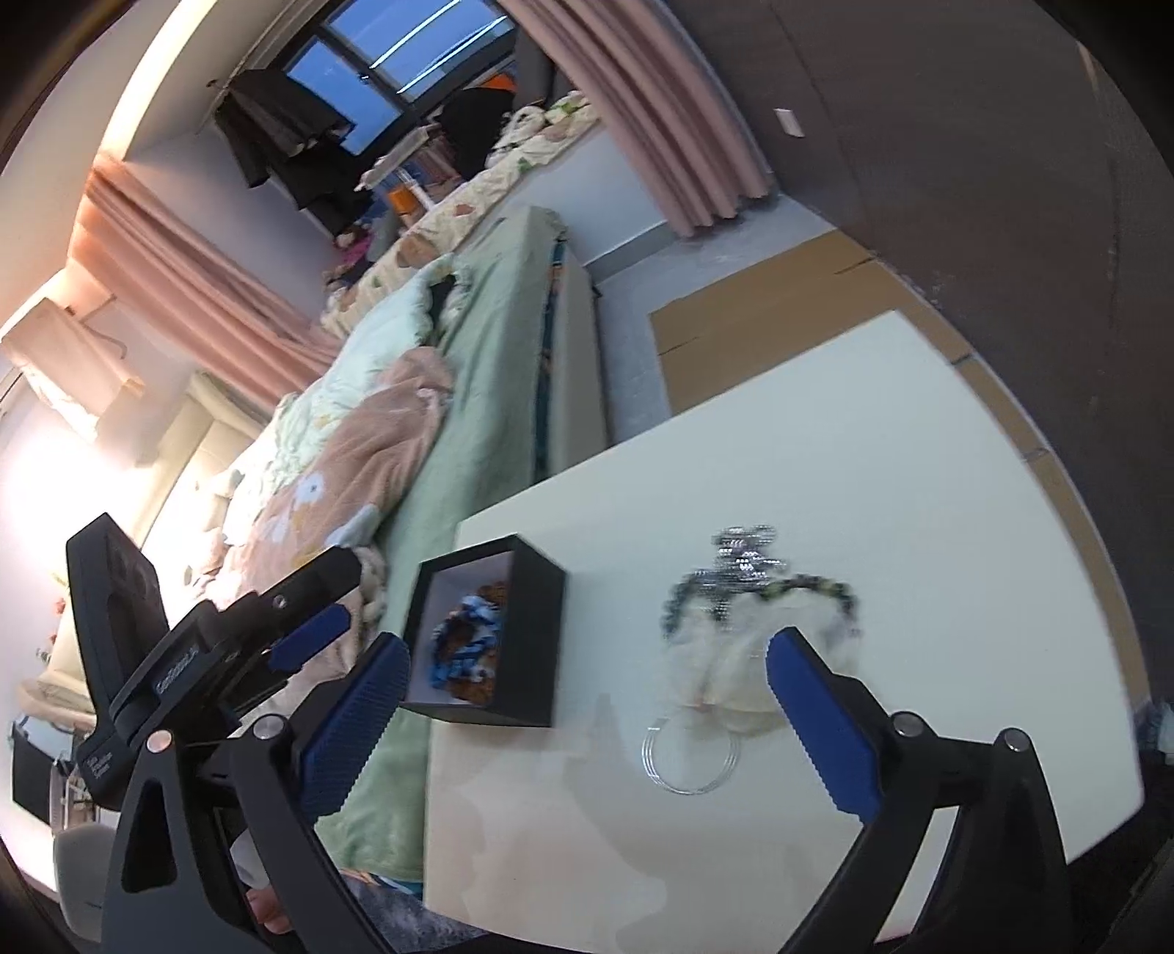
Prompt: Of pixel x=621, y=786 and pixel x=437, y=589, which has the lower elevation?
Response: The one that's lower is pixel x=621, y=786.

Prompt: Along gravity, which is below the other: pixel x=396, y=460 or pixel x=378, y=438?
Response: The one that's lower is pixel x=396, y=460.

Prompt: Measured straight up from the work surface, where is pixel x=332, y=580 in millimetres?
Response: Measured up from the work surface, pixel x=332, y=580 is at 173mm.

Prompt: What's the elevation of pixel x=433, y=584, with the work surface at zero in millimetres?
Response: Measured up from the work surface, pixel x=433, y=584 is at 47mm.

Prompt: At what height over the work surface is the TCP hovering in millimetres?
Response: To bring its tips level with the work surface, the hand must descend 130mm.

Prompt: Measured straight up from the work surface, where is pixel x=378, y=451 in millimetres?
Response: Relative to the work surface, the height of pixel x=378, y=451 is 49mm.

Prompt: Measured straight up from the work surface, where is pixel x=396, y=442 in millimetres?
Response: Pixel x=396, y=442 is 34mm above the work surface.

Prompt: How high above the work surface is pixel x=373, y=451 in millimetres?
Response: Relative to the work surface, the height of pixel x=373, y=451 is 54mm.

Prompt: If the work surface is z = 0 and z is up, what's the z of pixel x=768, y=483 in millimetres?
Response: Relative to the work surface, the height of pixel x=768, y=483 is 0mm.

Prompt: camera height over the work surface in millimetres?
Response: The lens's height over the work surface is 233mm.

